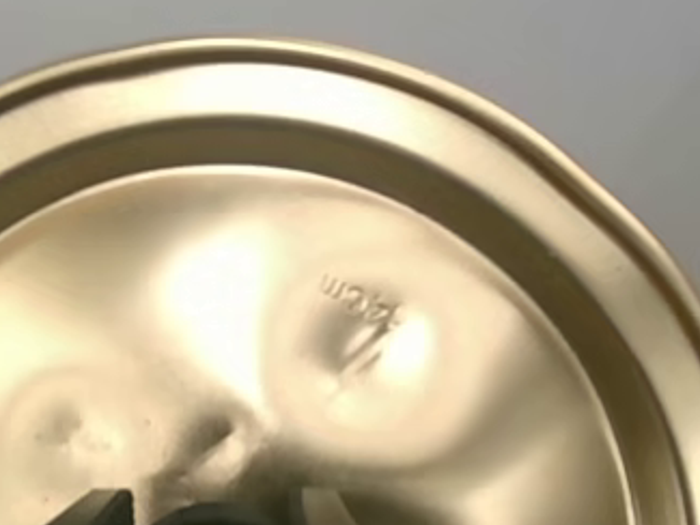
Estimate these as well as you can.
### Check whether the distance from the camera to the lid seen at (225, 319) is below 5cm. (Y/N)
N

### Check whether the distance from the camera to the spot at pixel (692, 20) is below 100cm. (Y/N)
Y

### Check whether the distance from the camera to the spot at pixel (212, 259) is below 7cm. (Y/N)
N

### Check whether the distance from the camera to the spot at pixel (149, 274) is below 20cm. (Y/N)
Y

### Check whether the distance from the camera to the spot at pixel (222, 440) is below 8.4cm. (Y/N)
N

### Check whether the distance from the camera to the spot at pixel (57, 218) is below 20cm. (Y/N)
Y

